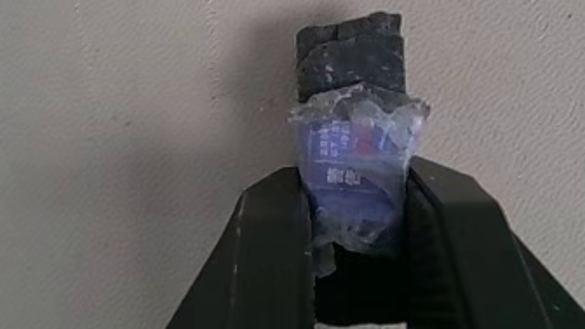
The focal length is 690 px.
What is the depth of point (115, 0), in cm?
11.4
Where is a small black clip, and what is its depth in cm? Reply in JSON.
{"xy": [352, 75], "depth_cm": 9.5}
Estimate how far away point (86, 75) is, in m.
0.113
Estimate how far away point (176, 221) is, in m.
0.110
